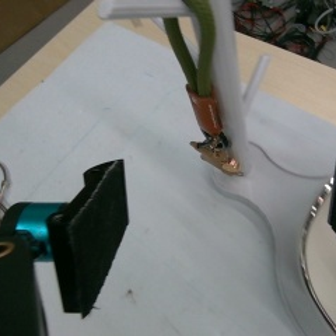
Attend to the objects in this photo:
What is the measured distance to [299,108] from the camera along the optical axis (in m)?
0.307

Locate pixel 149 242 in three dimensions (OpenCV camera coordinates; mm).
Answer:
(-17, 71, 293)

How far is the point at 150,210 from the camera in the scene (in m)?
0.307

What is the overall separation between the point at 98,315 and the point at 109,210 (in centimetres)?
22.7

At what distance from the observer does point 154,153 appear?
336 millimetres

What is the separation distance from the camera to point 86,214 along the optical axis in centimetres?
7.4

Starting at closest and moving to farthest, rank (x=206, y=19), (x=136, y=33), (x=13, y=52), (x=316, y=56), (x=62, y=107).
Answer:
1. (x=206, y=19)
2. (x=62, y=107)
3. (x=136, y=33)
4. (x=316, y=56)
5. (x=13, y=52)

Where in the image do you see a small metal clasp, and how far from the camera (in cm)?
(219, 156), 23.9 cm

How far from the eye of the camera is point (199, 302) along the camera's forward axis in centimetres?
25.6

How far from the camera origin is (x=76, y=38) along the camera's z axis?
0.502 metres

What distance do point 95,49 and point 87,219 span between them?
0.420m

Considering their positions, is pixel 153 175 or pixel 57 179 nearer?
pixel 153 175

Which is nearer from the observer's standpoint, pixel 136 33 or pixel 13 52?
pixel 136 33

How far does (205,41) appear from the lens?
145mm

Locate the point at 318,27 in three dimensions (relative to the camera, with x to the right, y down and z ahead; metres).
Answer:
(0.593, -0.555, 1.141)

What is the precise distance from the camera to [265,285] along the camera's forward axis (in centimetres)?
24.6

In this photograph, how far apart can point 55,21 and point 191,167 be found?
5.676ft

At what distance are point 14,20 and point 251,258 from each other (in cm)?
185.2
